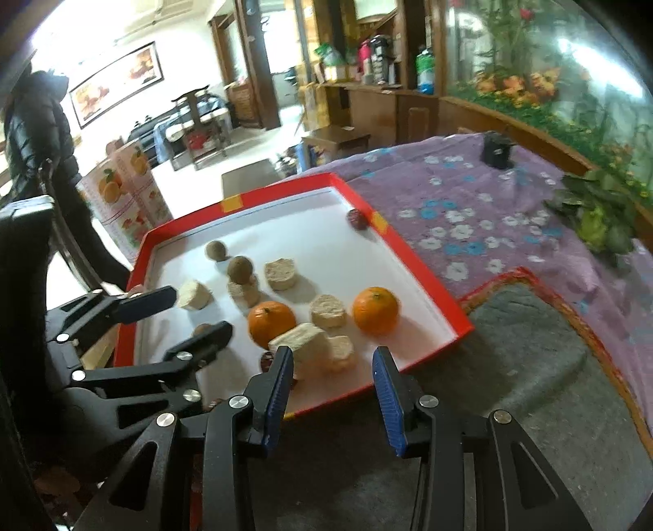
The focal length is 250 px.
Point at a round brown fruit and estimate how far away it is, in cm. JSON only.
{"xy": [239, 270], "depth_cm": 18.2}
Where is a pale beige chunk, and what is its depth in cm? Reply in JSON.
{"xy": [327, 309], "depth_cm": 18.1}
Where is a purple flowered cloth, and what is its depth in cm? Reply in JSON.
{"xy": [474, 221], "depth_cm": 26.5}
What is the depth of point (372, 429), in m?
0.14
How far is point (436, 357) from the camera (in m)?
0.15
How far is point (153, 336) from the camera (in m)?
0.19
